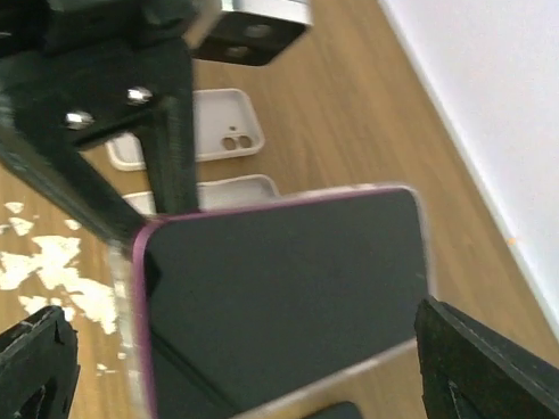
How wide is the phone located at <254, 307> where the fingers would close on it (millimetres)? 74 millimetres
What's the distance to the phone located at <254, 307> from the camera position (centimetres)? 15.8 centimetres
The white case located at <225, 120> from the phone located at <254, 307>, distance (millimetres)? 317 millimetres
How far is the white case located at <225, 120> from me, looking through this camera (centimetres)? 45.7 centimetres
